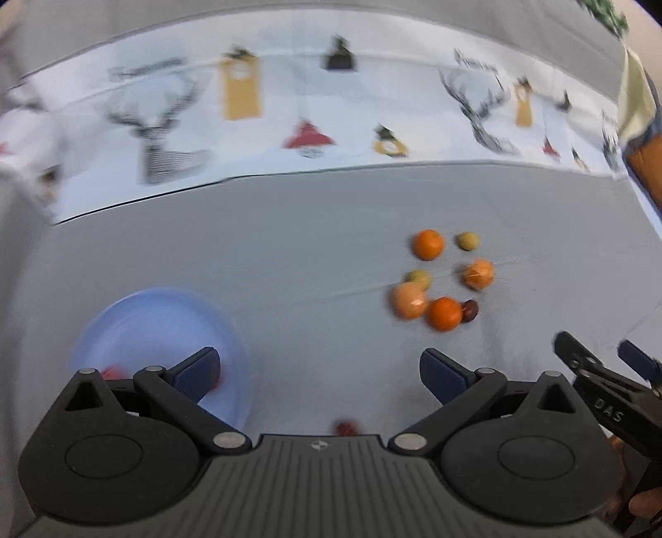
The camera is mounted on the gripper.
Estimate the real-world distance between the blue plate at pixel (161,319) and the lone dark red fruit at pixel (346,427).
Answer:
about 21.3 centimetres
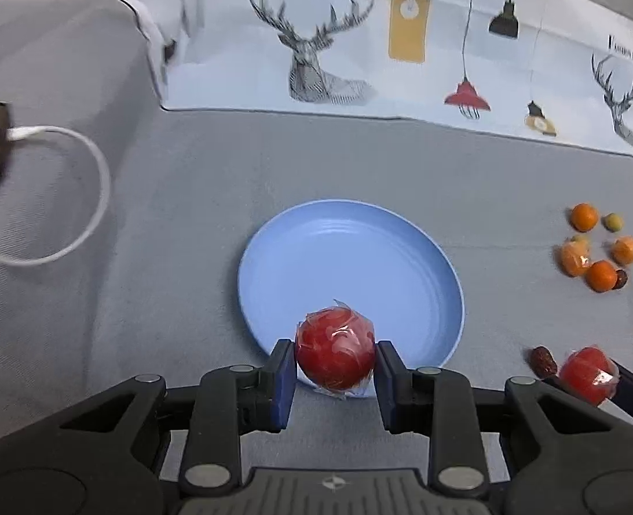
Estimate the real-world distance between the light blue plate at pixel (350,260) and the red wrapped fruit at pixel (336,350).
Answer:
about 26.7 centimetres
